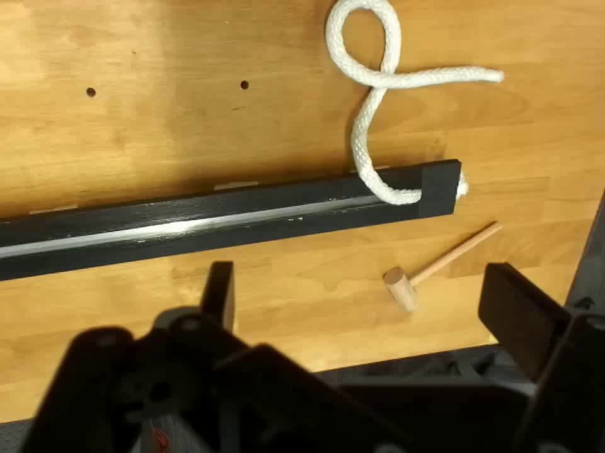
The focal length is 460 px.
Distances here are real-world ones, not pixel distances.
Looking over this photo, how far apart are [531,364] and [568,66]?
22.61 inches

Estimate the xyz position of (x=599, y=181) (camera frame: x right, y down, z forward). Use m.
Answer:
(0.424, -0.064, 0.690)

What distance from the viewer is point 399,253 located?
2.168 ft

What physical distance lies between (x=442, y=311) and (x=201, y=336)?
0.680 metres

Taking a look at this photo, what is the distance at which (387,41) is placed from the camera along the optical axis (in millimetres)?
512

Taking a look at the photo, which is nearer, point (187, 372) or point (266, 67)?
point (187, 372)

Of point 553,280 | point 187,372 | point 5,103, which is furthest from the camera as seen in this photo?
point 553,280

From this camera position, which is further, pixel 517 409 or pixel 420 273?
pixel 420 273

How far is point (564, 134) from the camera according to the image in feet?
2.086

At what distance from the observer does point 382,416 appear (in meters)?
0.080

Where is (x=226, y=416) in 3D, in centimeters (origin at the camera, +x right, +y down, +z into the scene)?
(-1.6, 4.0, 9.5)

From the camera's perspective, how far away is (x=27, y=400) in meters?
0.618

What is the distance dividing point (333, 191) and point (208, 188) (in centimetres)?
14.8

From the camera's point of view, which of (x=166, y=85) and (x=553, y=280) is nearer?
(x=166, y=85)

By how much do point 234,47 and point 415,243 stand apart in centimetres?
35.9

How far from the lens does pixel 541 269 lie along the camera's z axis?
74.5 cm

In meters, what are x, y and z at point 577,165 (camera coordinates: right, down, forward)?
(0.380, -0.084, 0.666)

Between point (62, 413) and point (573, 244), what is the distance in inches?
31.51

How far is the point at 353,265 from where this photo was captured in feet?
2.133

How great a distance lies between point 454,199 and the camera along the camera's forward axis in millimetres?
575

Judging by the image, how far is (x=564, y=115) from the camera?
62.2cm

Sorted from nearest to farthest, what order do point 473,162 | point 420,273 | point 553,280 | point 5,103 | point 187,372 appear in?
point 187,372
point 5,103
point 473,162
point 420,273
point 553,280

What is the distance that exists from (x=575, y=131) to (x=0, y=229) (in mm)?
704
